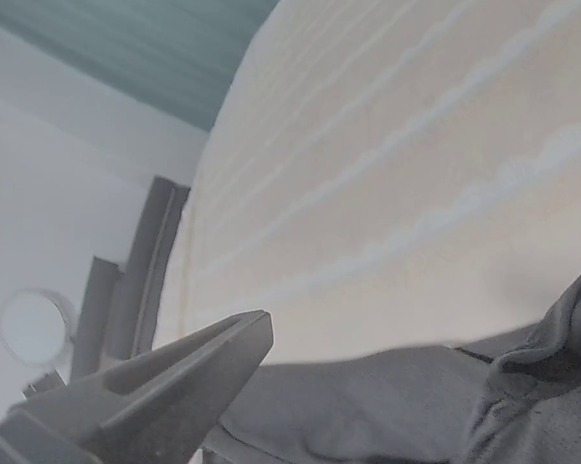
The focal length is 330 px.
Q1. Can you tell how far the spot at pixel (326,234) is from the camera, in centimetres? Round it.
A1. 28 cm

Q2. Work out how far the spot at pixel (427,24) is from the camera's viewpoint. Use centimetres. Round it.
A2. 23 cm

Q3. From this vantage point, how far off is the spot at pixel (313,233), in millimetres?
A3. 306 mm

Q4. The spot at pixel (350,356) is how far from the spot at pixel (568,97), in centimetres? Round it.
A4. 20 cm

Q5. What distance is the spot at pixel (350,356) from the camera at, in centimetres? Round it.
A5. 22 cm

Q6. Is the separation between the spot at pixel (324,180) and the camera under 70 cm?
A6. yes

